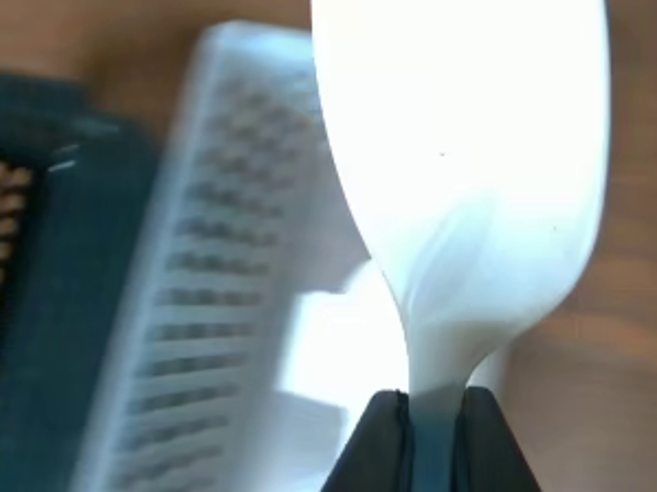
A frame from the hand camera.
What is the depth value of the spot at pixel (108, 161)?
[A] 23 centimetres
[B] 37 centimetres
[C] 9 centimetres
[D] 14 centimetres
[B]
From the camera, how far is the spot at pixel (82, 227)?
[A] 154 centimetres
[B] 19 centimetres
[C] 76 centimetres
[D] 38 centimetres
[D]
Which is the closer of the two, the spot at pixel (5, 258) or the spot at pixel (229, 192)?
[A] the spot at pixel (229, 192)
[B] the spot at pixel (5, 258)
[A]
Of the two, the spot at pixel (616, 165) and the spot at pixel (58, 225), which is closest to the camera?
[A] the spot at pixel (616, 165)
[B] the spot at pixel (58, 225)
[A]
What is the depth value of the spot at pixel (361, 341)?
[A] 32 centimetres
[B] 66 centimetres
[A]
Estimate the real-world distance between the spot at pixel (361, 341) and the spot at pixel (108, 161).
[A] 16 centimetres
[B] 31 centimetres
[C] 8 centimetres
[A]
